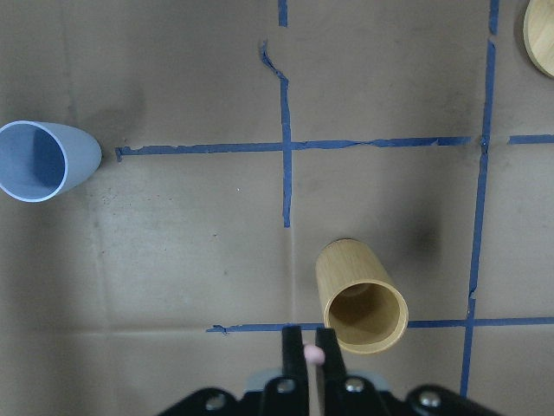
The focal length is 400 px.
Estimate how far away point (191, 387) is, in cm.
55.5
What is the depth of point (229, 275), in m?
0.518
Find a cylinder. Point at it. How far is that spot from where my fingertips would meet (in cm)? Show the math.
Where the fingertips would meet: at (309, 355), depth: about 16.0 cm
Cylinder: at (364, 308), depth: about 47.5 cm
Forward = object depth - fingertip depth = 47.5 - 16.0 = 31.5 cm
Right of the fingertips: about 8.7 cm
Down from the fingertips: about 6.2 cm
Straight-line distance = sqrt(forward^2 + right^2 + down^2) = sqrt(31.5^2 + 8.7^2 + 6.2^2) = 33.3 cm
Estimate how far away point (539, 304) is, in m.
0.521
